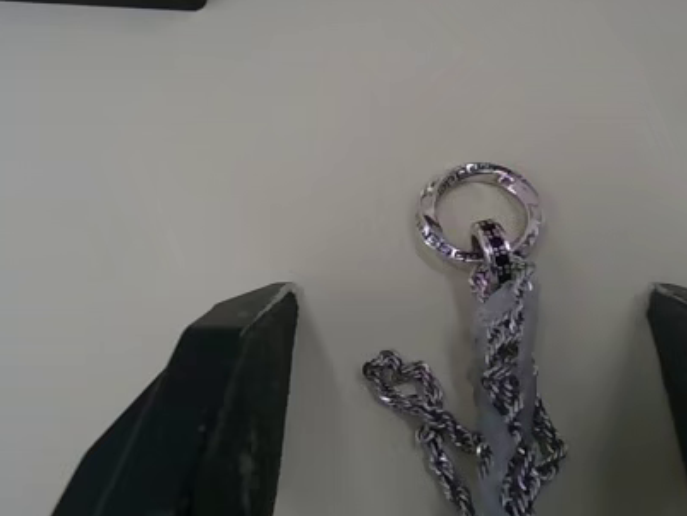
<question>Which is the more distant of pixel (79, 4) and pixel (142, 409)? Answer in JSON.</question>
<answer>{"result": "pixel (79, 4)"}</answer>
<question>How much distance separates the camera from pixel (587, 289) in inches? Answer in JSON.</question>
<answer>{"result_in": 3.9}</answer>
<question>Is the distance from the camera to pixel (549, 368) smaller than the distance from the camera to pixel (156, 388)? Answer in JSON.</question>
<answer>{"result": false}</answer>
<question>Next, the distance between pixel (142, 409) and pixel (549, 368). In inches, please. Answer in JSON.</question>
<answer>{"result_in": 2.2}</answer>
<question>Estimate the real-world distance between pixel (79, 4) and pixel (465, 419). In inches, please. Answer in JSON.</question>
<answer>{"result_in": 4.2}</answer>
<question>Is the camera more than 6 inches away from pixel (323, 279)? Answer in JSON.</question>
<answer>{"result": false}</answer>
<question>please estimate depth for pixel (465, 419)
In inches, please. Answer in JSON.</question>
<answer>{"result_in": 3.7}</answer>
